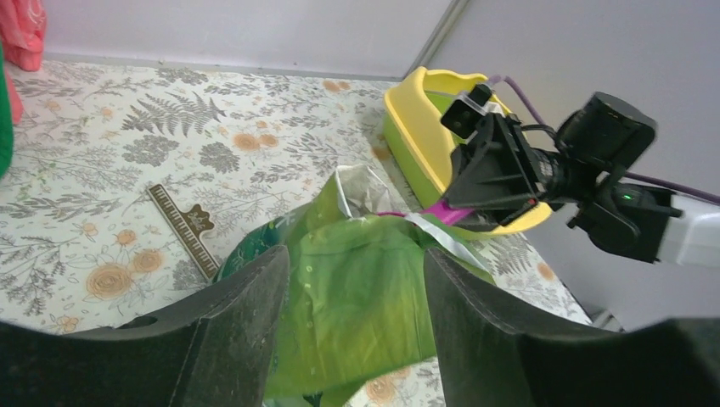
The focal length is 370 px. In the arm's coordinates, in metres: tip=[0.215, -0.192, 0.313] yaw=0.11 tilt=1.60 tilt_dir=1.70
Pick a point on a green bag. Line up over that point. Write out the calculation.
Green bag: pixel (357, 288)
Going straight down, the gripper lands at: (285, 344)
Gap right in the picture ≈ 0.033 m
Gap up in the picture ≈ 0.030 m
Picture right, in the arm's axes = (cos(yaw), sin(yaw)) = (cos(0.11), sin(0.11)) = (0.994, 0.110)
Picture up, in the arm's axes = (-sin(yaw), cos(yaw)) = (-0.110, 0.994)
Move = gap right × picture right + gap up × picture up = 0.033 × (0.994, 0.110) + 0.030 × (-0.110, 0.994) = (0.030, 0.033) m
Target = tip + move = (0.215, -0.192) + (0.030, 0.033) = (0.245, -0.159) m
Distance to move = √(0.030² + 0.033²) = 0.045 m
Lined up to begin with (within 0.02 m)? 0.045 ≥ 0.02, so no
